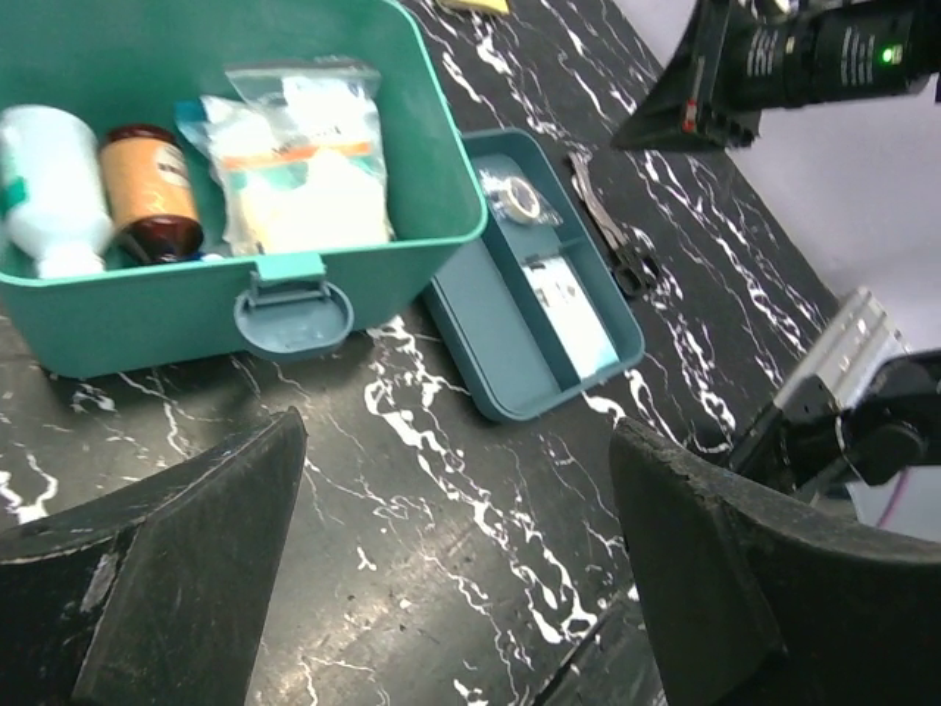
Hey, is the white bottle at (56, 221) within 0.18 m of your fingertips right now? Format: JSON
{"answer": false}
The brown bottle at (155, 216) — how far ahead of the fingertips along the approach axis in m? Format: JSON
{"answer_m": 0.167}
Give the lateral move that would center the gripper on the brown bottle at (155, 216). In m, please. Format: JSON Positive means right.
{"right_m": -0.159}
